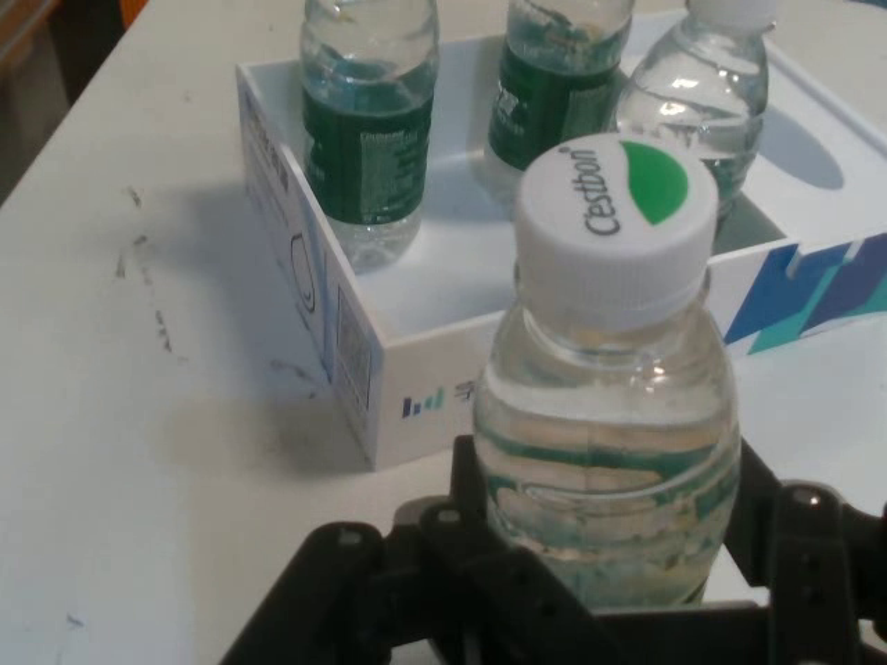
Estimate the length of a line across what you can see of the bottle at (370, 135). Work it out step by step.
Real span: about 5.4 cm
Edge pixels: (306, 135), (427, 135)
Span in pixels = 427 - 306 = 121 px
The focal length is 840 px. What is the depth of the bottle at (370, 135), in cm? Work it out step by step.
Depth = focal length * real span / span in pixels = 840 * 5.4 / 121 = 37.5 cm
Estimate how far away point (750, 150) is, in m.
0.331
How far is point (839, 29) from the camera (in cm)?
69.0
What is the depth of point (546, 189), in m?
0.135
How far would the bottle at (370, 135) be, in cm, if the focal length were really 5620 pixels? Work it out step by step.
Depth = focal length * real span / span in pixels = 5620 * 5.4 / 121 = 250.8 cm
